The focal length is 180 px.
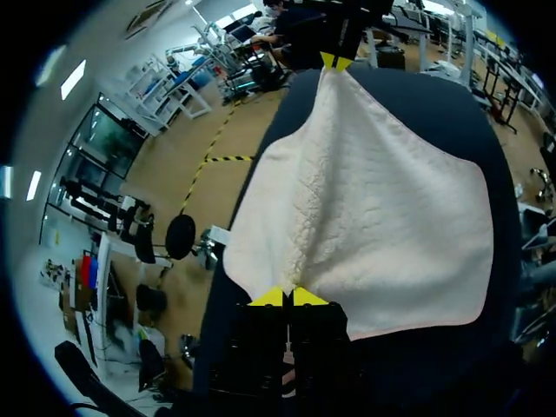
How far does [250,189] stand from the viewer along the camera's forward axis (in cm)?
41.5

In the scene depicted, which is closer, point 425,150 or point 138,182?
point 425,150

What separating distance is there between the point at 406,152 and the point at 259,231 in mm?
310

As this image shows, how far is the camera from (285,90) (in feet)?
5.858

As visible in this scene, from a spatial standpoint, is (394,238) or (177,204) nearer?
(394,238)

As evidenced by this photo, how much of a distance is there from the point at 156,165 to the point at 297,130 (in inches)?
119.49

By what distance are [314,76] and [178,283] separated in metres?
1.800

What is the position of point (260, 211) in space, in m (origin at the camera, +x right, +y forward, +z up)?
(-0.054, 0.384, 0.009)

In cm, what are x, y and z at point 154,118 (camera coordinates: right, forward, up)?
(-262.7, 259.2, 194.1)

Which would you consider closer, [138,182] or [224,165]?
[224,165]

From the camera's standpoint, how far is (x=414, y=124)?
31.4 cm

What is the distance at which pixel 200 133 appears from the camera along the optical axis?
214.2cm

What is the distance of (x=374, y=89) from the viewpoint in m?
0.392

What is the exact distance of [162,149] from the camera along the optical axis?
256.7cm

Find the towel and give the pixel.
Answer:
(365,208)

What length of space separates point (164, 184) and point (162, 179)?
184 millimetres

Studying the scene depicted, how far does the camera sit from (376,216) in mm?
233

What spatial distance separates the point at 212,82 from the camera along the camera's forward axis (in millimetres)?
2988
